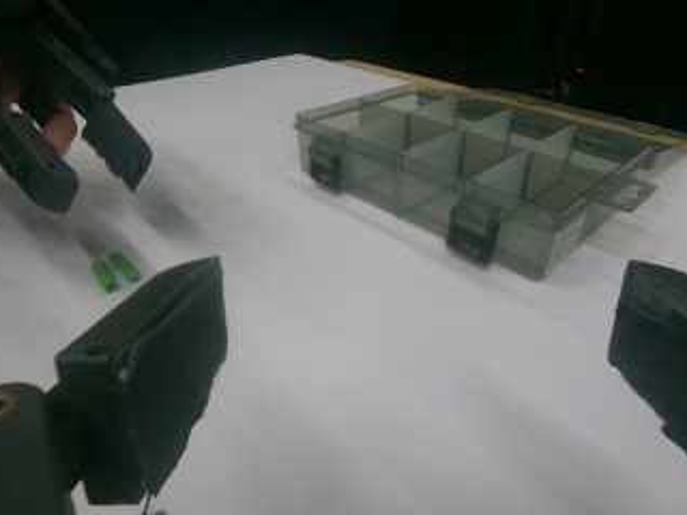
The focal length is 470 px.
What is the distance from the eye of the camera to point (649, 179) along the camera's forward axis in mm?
306

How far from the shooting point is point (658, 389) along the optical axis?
7.6cm

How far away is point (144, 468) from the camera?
0.205ft

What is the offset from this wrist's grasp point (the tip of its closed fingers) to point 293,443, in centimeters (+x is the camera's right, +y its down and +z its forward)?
(-3.3, 5.8, 5.1)

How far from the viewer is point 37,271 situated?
252 millimetres

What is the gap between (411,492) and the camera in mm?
147

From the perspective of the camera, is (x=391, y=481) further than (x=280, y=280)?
No

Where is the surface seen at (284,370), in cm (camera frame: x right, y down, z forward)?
(-2.3, 4.6, 19.0)

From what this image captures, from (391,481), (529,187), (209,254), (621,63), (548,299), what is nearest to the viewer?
(391,481)

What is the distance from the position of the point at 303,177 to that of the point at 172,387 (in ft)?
0.927

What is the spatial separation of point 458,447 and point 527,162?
18.0cm

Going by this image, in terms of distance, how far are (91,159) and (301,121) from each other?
0.178m

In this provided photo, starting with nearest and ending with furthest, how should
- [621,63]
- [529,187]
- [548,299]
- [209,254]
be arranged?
[548,299]
[209,254]
[529,187]
[621,63]

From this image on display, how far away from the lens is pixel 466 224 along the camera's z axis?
9.36 inches

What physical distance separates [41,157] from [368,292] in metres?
0.152

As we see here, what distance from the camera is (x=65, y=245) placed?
0.272 meters

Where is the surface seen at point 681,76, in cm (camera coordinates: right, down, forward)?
(105.1, -56.4, 137.9)

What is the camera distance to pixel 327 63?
641 mm

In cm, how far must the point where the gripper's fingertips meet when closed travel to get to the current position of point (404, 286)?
12.2

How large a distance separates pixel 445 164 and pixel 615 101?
1.602 m

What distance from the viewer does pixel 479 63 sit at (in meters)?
1.616

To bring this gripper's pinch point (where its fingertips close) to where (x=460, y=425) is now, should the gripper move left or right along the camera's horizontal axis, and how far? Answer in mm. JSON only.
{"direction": "right", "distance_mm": 27}

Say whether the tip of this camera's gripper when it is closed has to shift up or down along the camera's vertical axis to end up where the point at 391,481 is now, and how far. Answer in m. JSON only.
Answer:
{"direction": "down", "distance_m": 0.066}

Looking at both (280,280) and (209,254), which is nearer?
(280,280)

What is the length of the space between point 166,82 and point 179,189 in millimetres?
307

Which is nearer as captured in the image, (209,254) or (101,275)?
(101,275)

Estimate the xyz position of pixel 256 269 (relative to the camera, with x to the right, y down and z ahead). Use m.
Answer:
(-0.045, 0.006, 0.249)
